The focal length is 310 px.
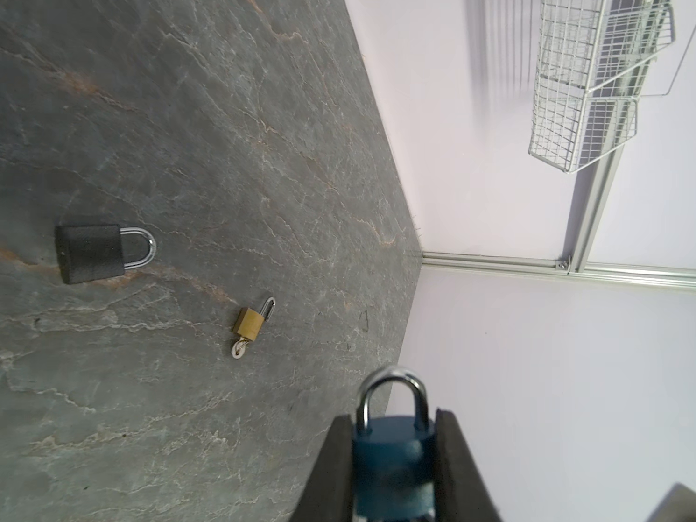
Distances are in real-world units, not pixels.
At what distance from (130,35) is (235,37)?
0.094 meters

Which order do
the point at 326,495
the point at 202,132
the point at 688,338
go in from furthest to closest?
1. the point at 688,338
2. the point at 202,132
3. the point at 326,495

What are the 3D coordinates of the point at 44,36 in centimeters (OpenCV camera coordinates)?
(-16.6, -11.7, 19.5)

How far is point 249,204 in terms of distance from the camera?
0.326 metres

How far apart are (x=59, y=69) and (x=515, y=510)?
82.0 cm

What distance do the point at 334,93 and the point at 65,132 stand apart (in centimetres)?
31.3

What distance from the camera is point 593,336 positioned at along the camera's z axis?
0.660 metres

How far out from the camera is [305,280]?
16.23 inches

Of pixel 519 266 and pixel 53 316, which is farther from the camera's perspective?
pixel 519 266

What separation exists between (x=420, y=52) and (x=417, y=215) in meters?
0.378

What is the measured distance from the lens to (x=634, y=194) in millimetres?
526

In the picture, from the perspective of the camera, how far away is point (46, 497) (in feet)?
0.699

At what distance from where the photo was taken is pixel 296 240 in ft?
1.282

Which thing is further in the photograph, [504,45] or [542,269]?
[542,269]

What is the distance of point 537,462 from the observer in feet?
1.945

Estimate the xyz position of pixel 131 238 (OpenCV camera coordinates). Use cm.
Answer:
(-14.8, -1.5, 24.0)

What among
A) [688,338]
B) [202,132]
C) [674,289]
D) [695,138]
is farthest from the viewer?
[674,289]

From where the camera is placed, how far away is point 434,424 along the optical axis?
8.3 cm

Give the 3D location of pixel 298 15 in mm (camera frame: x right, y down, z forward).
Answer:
(-55, -263, 364)

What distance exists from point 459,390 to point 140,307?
0.664 metres

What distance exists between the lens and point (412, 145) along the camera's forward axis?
635mm

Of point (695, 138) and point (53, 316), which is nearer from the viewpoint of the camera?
point (53, 316)

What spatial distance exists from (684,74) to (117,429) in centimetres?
70.5
